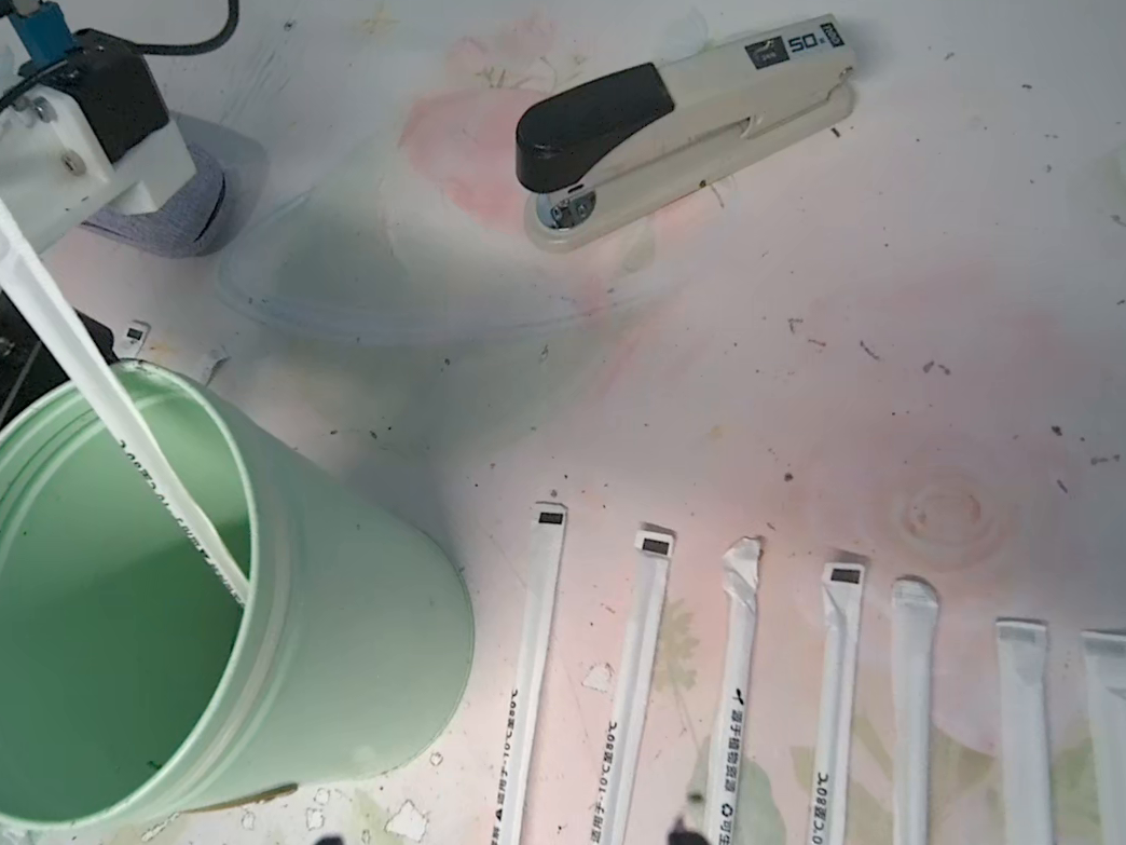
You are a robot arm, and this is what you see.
(1) Suppose the planner mirrors the frame horizontally. Which side, right or left, holds the mint-green storage cup near (352, 637)?
Solution: right
(2) Suppose the frame gets spun around a half turn. Would the mint-green storage cup near (352, 637) then be to the left or right of the stapler near (654, 130)?
Solution: right
